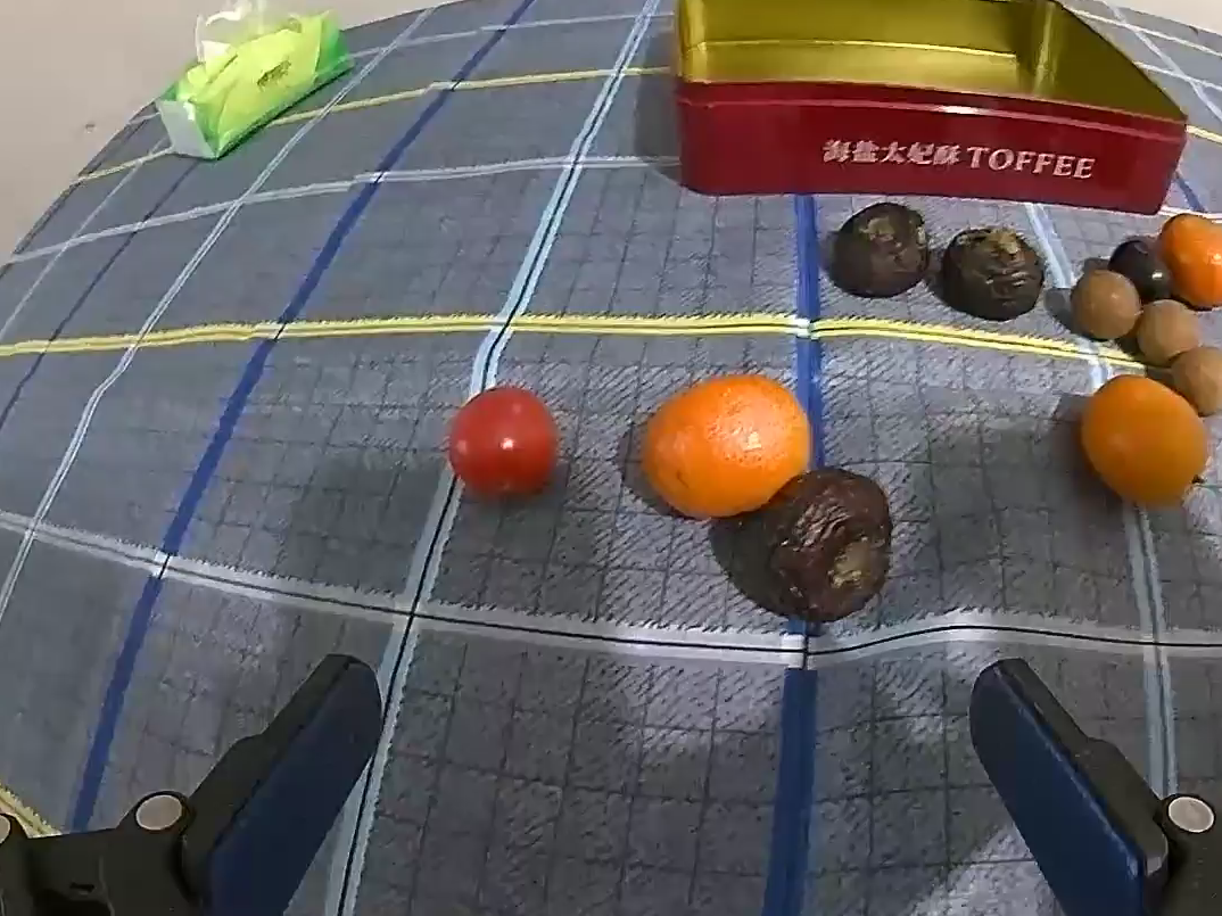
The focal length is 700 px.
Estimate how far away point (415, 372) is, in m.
0.228
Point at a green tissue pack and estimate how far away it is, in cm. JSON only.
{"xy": [262, 59], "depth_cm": 36.5}
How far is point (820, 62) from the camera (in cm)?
35.1
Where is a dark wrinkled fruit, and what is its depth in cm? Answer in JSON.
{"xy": [882, 249], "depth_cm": 22.1}
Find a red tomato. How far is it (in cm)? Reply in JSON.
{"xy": [502, 434], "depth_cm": 17.9}
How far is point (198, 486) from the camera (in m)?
0.209
